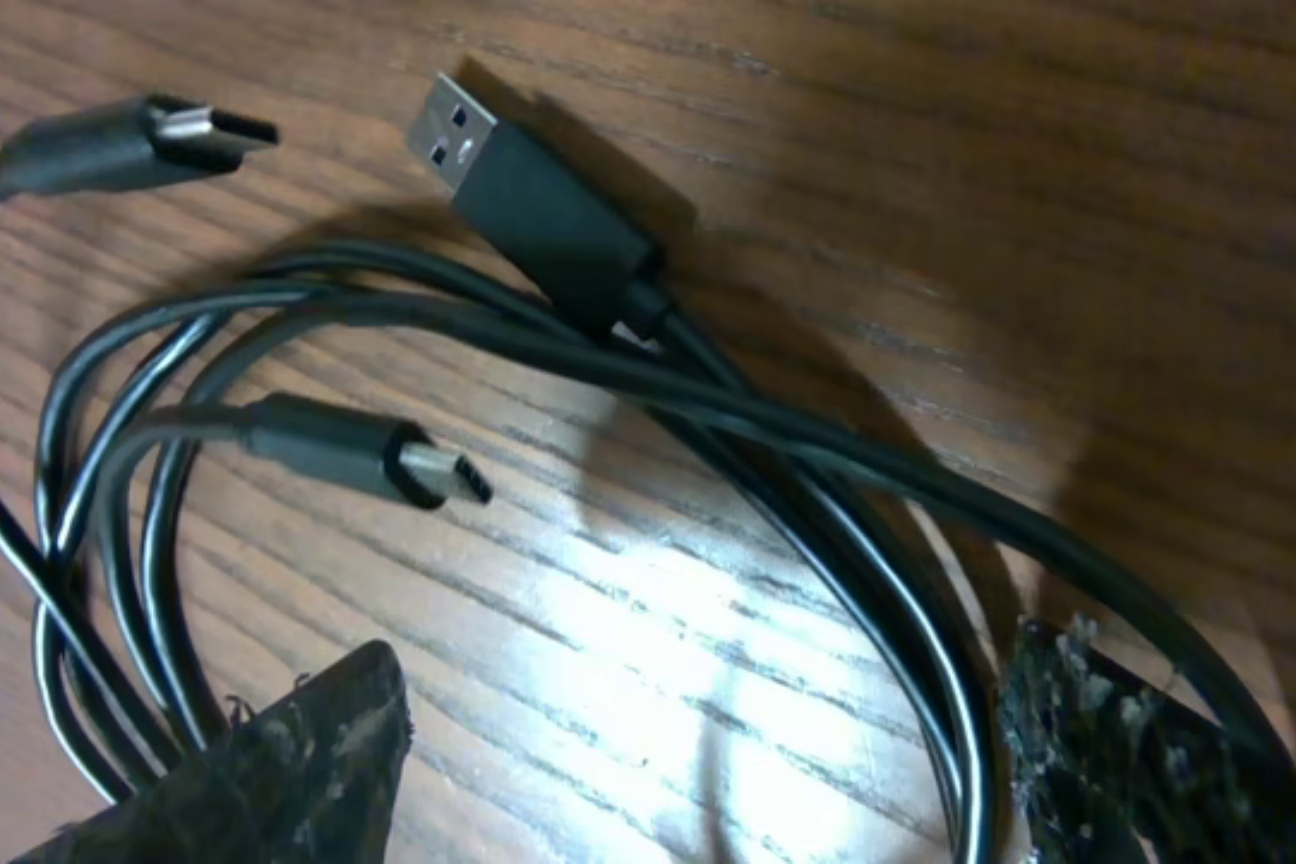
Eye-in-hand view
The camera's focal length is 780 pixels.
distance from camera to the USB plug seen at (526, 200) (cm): 10.6
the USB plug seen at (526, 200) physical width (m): 0.015
